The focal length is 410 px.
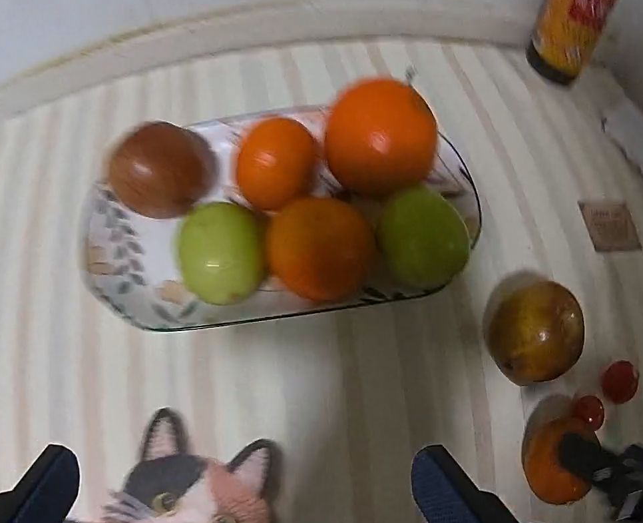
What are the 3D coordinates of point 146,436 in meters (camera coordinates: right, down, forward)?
(-0.109, 0.110, 0.225)

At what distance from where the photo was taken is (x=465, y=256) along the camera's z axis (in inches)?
8.84

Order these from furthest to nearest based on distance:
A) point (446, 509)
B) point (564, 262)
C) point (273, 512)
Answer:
point (564, 262), point (273, 512), point (446, 509)

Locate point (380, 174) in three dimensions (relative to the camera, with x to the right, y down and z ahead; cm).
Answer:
(3.6, -5.3, 24.1)

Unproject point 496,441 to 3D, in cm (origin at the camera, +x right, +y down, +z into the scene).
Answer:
(12.0, 11.0, 23.3)

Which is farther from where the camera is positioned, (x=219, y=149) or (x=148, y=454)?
(x=219, y=149)

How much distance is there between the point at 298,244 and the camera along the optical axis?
0.718 feet

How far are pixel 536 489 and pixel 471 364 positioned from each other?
3.69 inches

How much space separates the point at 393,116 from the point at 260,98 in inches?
5.87

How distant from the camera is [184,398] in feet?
0.78

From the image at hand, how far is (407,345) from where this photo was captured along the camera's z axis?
25.6 centimetres

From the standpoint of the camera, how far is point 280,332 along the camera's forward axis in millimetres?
256

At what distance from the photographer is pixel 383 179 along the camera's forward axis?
24.3cm

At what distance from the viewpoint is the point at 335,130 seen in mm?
243

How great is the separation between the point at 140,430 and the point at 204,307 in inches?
3.59

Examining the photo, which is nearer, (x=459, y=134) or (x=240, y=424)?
(x=240, y=424)

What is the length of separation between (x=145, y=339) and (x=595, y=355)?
33.2 centimetres

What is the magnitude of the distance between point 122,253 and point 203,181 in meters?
0.08

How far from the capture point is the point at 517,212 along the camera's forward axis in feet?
0.99

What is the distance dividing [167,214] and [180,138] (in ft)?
0.17

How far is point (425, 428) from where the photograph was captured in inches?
9.28

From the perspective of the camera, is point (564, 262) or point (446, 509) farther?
point (564, 262)

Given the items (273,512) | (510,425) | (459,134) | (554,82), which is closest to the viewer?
(273,512)
